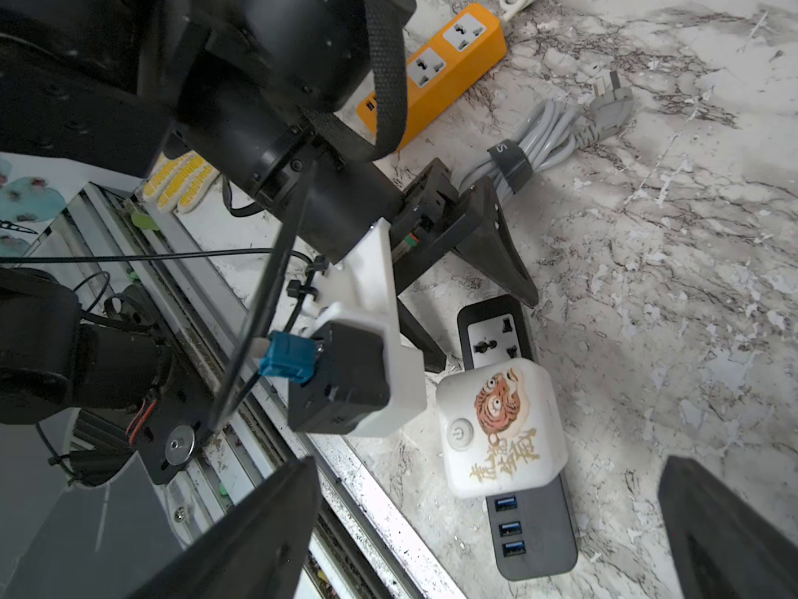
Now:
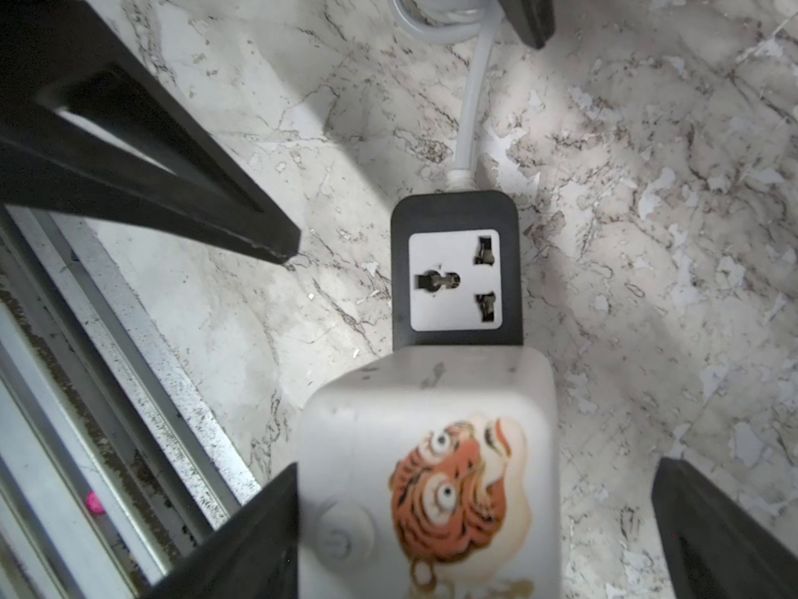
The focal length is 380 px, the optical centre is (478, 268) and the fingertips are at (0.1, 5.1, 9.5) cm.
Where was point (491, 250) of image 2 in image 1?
[510, 324]
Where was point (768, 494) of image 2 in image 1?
[714, 443]
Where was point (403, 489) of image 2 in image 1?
[480, 406]
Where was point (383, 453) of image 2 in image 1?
[470, 392]
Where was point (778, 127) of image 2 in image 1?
[656, 230]
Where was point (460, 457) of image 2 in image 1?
[499, 387]
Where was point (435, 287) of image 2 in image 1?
[484, 349]
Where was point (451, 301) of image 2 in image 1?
[494, 354]
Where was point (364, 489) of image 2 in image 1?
[464, 412]
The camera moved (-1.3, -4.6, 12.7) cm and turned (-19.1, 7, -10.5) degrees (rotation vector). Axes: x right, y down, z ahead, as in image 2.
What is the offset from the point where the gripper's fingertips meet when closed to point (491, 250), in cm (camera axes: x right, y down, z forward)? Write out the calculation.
Match in image 1: (510, 324)
Lens distortion: small, but non-square pixels can throw off triangulation
Depth by eye ~ 13.7 cm
Right of the camera = (x - centre x) * depth / focal length = (491 - 478) * 13.7 / 380 = 0.5 cm
Down from the camera = (y - centre y) * depth / focal length = (250 - 268) * 13.7 / 380 = -0.6 cm
Offset = (right, down, depth) - fingertips = (0.5, -0.6, 13.7) - (0.1, 5.1, 9.5) = (0.4, -5.7, 4.2) cm
Would the fingertips close on that exact spot? no
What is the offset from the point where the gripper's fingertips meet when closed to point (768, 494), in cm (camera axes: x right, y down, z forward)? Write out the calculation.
Match in image 1: (714, 443)
Lens distortion: small
Corrected for the turn = (714, 443) rotated by (19.1, -7, 10.5) degrees = (616, 330)
Disparity in y = 330 - 494 = -164 px
Pixels from centre = 330 - 268 = 62 px
Depth = (focal length * move down - pixels from centre * move ahead) / disparity = (380 * (-4.6) - 62 * 12.7) / (-164) = (-1748 - 787.4) / (-164) = -2535.4 / (-164) = 15.5 cm
Right of the camera ~ 11.9 cm
Down from the camera ~ 8.6 cm
Offset = (right, down, depth) - fingertips = (11.9, 8.6, 15.5) - (0.1, 5.1, 9.5) = (11.8, 3.5, 6.0) cm
Would the fingertips close on that exact spot? no
